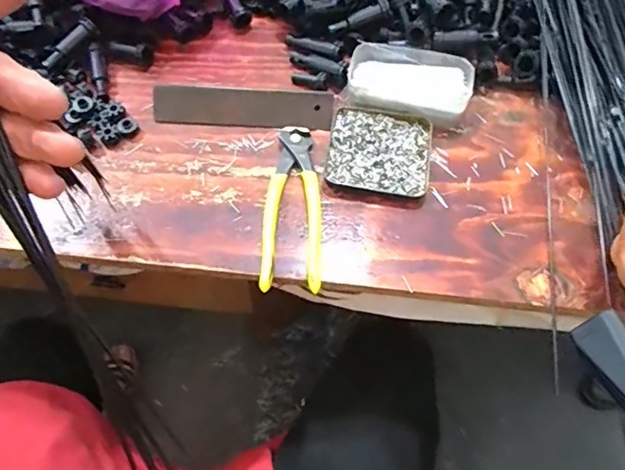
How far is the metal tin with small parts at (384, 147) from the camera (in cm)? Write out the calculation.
Edge pixels: (329, 143), (430, 160)
True size across the view ≈ 9.8 cm
Apparent size = sqrt((430 - 329)^2 + (160 - 143)^2) = 102 px
Focal length ≈ 510 px
Distance from the camera = focal length * true size / apparent size = 510 * 9.8 / 102 = 49.0 cm
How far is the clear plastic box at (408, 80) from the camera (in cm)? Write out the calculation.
Edge pixels: (349, 64), (472, 96)
True size across the view ≈ 12.7 cm
Apparent size = sqrt((472 - 349)^2 + (96 - 64)^2) = 127 px
Distance from the camera = focal length * true size / apparent size = 510 * 12.7 / 127 = 51.0 cm
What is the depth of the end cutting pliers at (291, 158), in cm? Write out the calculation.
Edge pixels: (312, 140), (307, 283)
True size across the view ≈ 12.7 cm
Apparent size = sqrt((312 - 307)^2 + (283 - 140)^2) = 143 px
Distance from the camera = focal length * true size / apparent size = 510 * 12.7 / 143 = 45.3 cm
